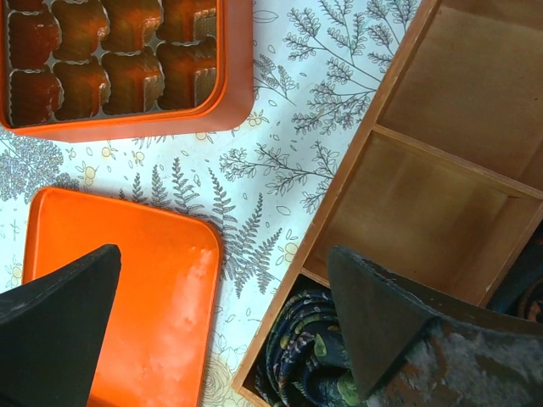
1. What's the left-right separation from the fingertips to the orange box seen at (x=220, y=114)? Answer in inches.
I'd say 0.1 inches left.
2. Along the direction of approach, how far does the orange box seen at (x=220, y=114) lie ahead of the tips? Answer in inches.
Around 4.2 inches to go.
3. Are my fingertips within 20 inches of the orange lid seen at (x=150, y=368)?
Yep
